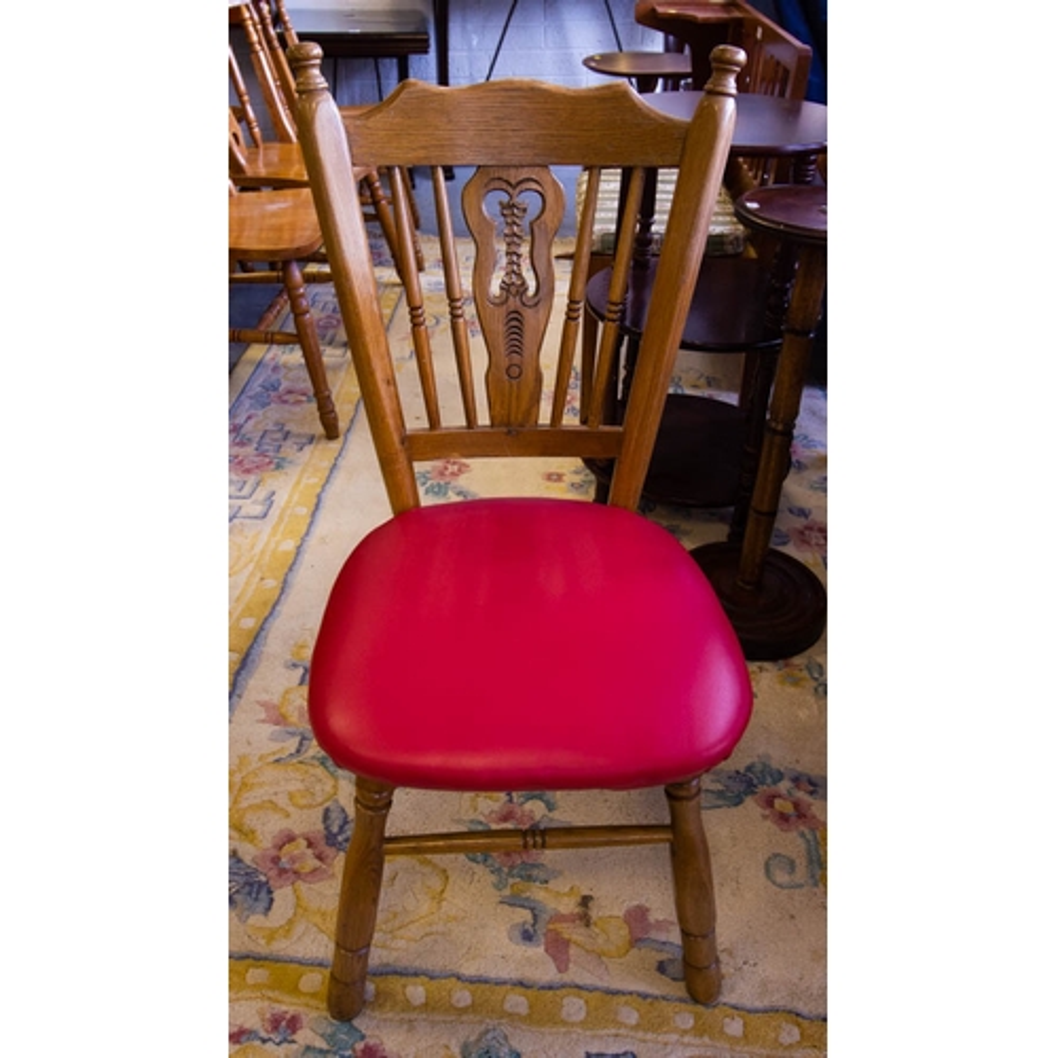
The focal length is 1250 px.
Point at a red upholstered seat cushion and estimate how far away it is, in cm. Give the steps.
Pixel: (525, 652)
Edge pixels: (318, 644), (741, 661)
Apparent size = sqrt((741 - 318)^2 + (661 - 644)^2) = 423 px
Real size ≈ 42.2 cm
Depth = focal length * real size / apparent size = 1250 * 42.2 / 423 = 124.7 cm
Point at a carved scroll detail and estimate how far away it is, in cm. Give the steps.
Pixel: (513, 280)
Edge pixels: (513, 424), (515, 170)
Apparent size = sqrt((515 - 513)^2 + (424 - 170)^2) = 254 px
Real size ≈ 27.9 cm
Depth = focal length * real size / apparent size = 1250 * 27.9 / 254 = 137.3 cm
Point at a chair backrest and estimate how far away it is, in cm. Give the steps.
Pixel: (511, 259)
Edge pixels: (502, 453), (519, 81)
Apparent size = sqrt((519 - 502)^2 + (453 - 81)^2) = 372 px
Real size ≈ 39.4 cm
Depth = focal length * real size / apparent size = 1250 * 39.4 / 372 = 132.4 cm
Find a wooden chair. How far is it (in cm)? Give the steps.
Pixel: (521, 544)
Edge pixels: (504, 87), (690, 993)
Apparent size = sqrt((690 - 504)^2 + (993 - 87)^2) = 925 px
Real size ≈ 95.3 cm
Depth = focal length * real size / apparent size = 1250 * 95.3 / 925 = 128.8 cm
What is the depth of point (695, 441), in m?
2.380
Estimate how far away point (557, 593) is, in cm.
131.4
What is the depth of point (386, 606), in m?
1.301
